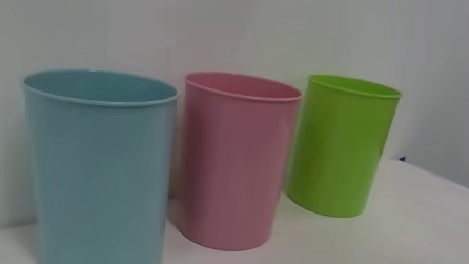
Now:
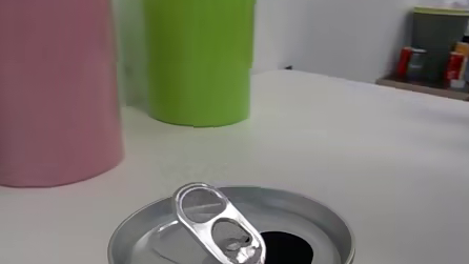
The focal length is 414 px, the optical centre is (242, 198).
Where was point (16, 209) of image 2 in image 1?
out of view
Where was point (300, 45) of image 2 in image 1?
[416, 142]
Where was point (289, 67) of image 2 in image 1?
[402, 159]
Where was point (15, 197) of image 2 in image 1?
[204, 254]
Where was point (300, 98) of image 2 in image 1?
[408, 198]
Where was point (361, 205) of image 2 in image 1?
out of view
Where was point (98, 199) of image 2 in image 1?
out of view
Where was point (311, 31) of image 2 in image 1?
[429, 131]
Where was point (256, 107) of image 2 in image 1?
[370, 202]
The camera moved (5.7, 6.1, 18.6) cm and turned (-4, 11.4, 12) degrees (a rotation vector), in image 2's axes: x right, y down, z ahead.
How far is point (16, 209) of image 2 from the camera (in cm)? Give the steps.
In image 1: out of view, so can't triangulate
Depth ≈ 36.0 cm
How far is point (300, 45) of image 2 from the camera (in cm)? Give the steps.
In image 1: (416, 142)
Lens distortion: small
Without the rotation = (416, 142) rotated by (4, -11.4, -12) degrees = (310, 91)
Shift in y = 91 - 45 = 46 px
Pixels from centre = 91 - 198 = -107 px
Depth = (focal length × move down - pixels from centre × move ahead) / shift = (414 × 6.1 - (-107) × 18.6) / 46 = (2525.4 - (-1990.2)) / 46 = 4515.6 / 46 = 98.2 cm
